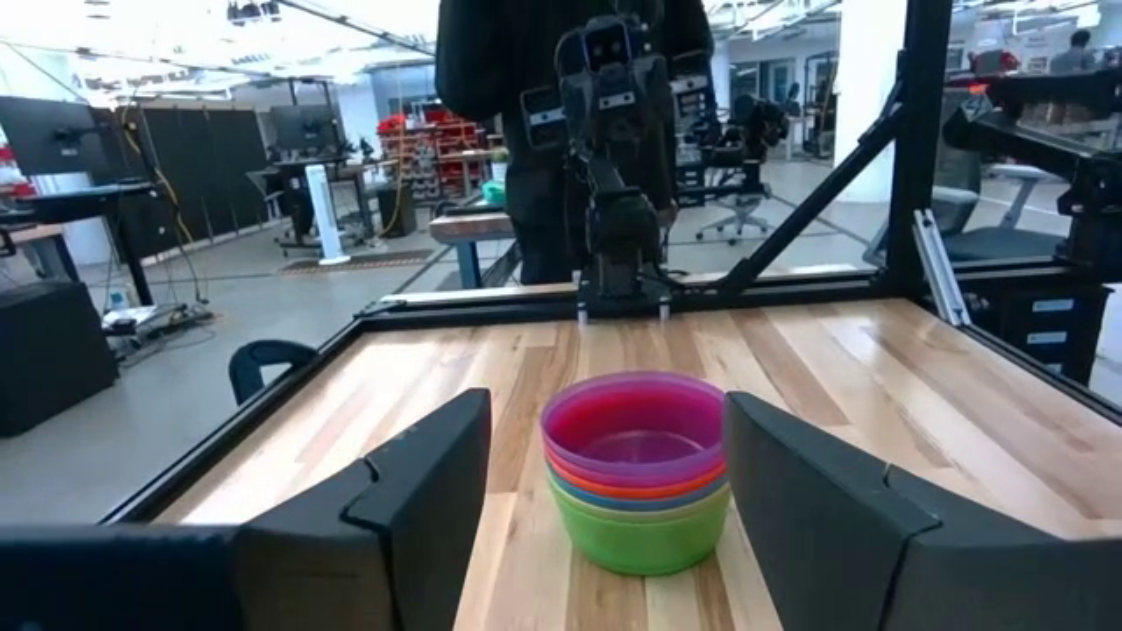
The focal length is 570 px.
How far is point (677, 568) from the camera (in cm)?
32.7
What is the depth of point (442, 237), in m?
1.827
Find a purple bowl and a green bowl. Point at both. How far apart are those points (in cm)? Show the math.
Purple bowl: pixel (628, 423), depth ≈ 39.4 cm
Green bowl: pixel (653, 549), depth ≈ 31.7 cm
Gap in the image plane ≈ 5.8 cm
Depth gap = 39.4 − 31.7 = 7.7 cm
Distance = √(gap in the image plane² + depth gap²) = √(5.8² + 7.7²) = 9.6 cm
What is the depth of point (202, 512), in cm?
42.5
